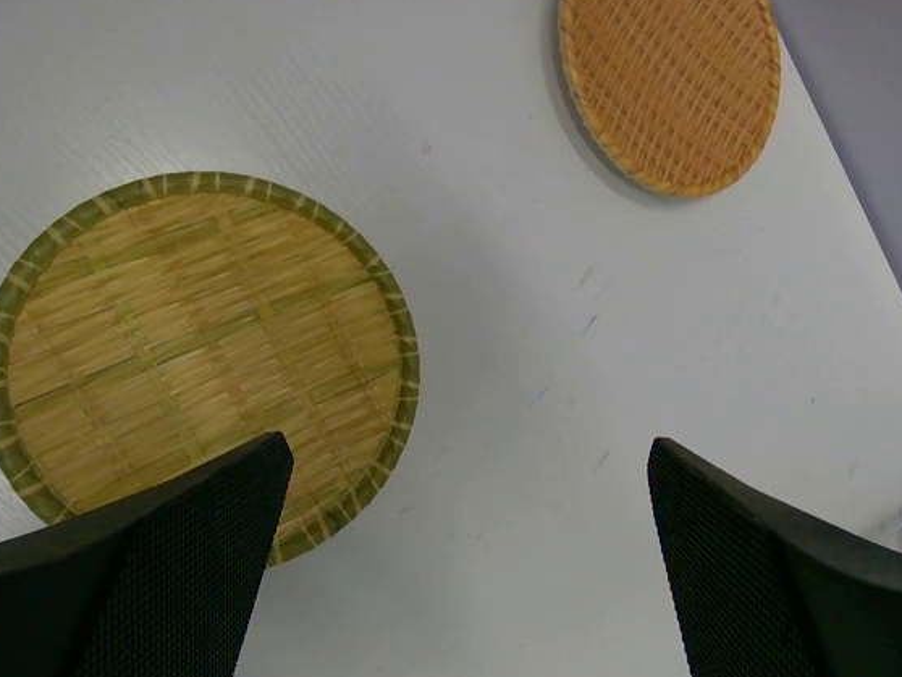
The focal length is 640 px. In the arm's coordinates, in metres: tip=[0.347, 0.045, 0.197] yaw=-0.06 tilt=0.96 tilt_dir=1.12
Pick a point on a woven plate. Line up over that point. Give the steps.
Woven plate: pixel (671, 58)
Going straight down, the gripper lands at: (307, 399)
Error right in the image ~ 0.222 m
Error up in the image ~ 0.211 m
Image right, in the arm's axes = (cos(yaw), sin(yaw)) = (cos(-0.06), sin(-0.06)) = (0.998, -0.060)
Image up, in the arm's axes = (-sin(yaw), cos(yaw)) = (0.060, 0.998)
Move = error right * image right + error up * image up = 0.222 * (0.998, -0.060) + 0.211 * (0.060, 0.998) = (0.234, 0.197) m
Target = tip + move = (0.347, 0.045) + (0.234, 0.197) = (0.581, 0.242) m
Length of the move = sqrt(0.234**2 + 0.197**2) = 0.306 m
Lined up to begin with (within 0.02 m)? 0.306 >= 0.02, so no
